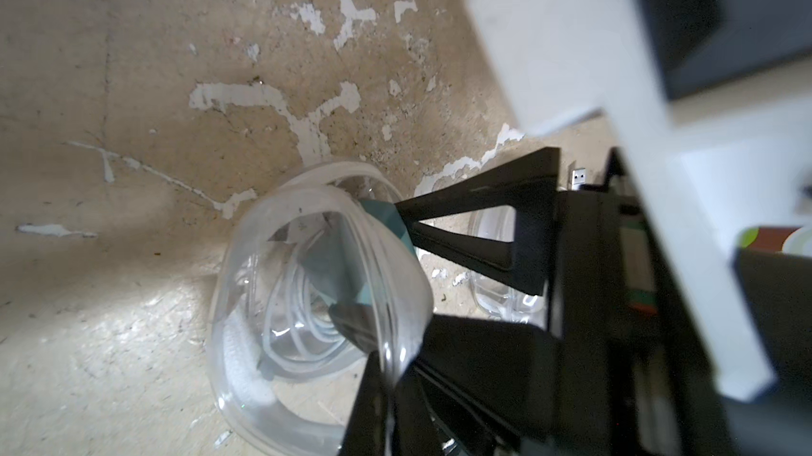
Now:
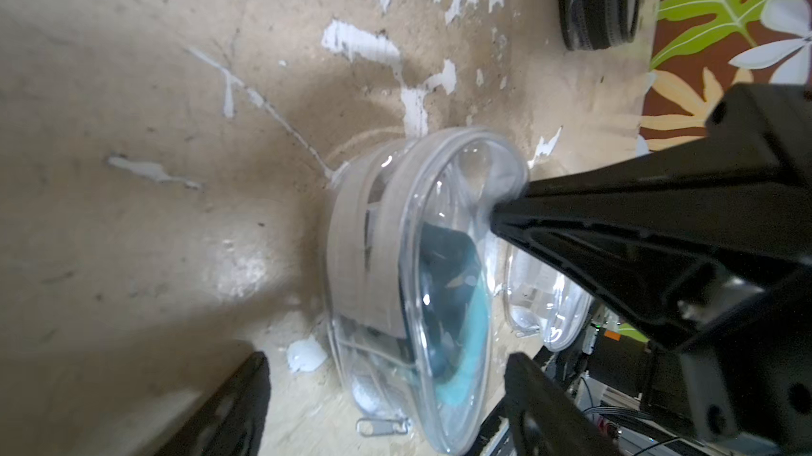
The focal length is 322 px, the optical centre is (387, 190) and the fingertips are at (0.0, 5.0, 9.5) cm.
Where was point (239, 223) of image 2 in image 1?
[136, 255]
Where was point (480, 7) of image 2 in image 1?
[382, 21]
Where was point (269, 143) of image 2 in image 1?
[152, 193]
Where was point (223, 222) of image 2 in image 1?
[122, 257]
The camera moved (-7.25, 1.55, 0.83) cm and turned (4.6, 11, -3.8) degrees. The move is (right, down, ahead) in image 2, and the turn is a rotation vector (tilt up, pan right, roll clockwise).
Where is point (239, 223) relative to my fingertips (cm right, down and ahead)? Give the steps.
Same point in image 1: (136, 255)
Lens distortion: small
Corrected for the turn = (136, 255) rotated by (-4.6, -11, 3.8) degrees = (4, 276)
Parallax in x = 4 - 239 = -235 px
Pixels from centre = 4 - 387 = -383 px
Depth = (focal length * move right - pixels from centre * move ahead) / parallax = (322 * (-7.25) - (-383) * 0.83) / (-235) = (-2334.5 - (-317.89)) / (-235) = -2016.61 / (-235) = 8.6 cm
Right of the camera = (x - centre x) * depth / focal length = (239 - 387) * 8.6 / 322 = -4.0 cm
Down from the camera = (y - centre y) * depth / focal length = (223 - 190) * 8.6 / 322 = 0.9 cm
Offset = (right, down, depth) - fingertips = (-4.0, 0.9, 8.6) - (0.0, 5.0, 9.5) = (-4.0, -4.1, -0.9) cm
Between the fingers? no
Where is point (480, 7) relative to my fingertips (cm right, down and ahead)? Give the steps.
Same point in image 1: (382, 21)
Lens distortion: small
Corrected for the turn = (382, 21) rotated by (-4.6, -11, 3.8) degrees = (331, 48)
Parallax in x = 331 - 480 = -149 px
Pixels from centre = 331 - 387 = -56 px
Depth = (focal length * move right - pixels from centre * move ahead) / parallax = (322 * (-7.25) - (-56) * 0.83) / (-149) = (-2334.5 - (-46.48)) / (-149) = -2288.02 / (-149) = 15.4 cm
Right of the camera: about 4.4 cm
Down from the camera: about -8.3 cm
Offset = (right, down, depth) - fingertips = (4.4, -8.3, 15.4) - (0.0, 5.0, 9.5) = (4.4, -13.3, 5.9) cm
Between the fingers? no
